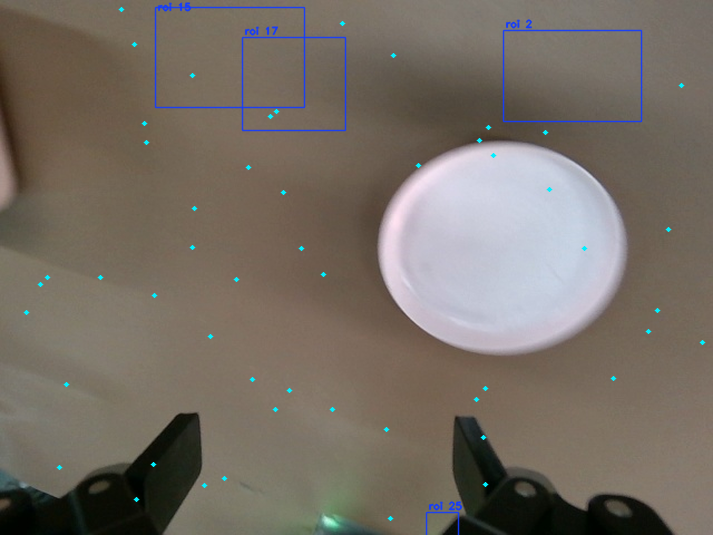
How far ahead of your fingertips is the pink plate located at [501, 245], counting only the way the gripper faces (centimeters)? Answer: 19.8 cm
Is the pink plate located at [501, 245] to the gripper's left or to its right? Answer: right
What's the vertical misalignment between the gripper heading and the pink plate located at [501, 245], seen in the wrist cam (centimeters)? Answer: 5.7 cm up
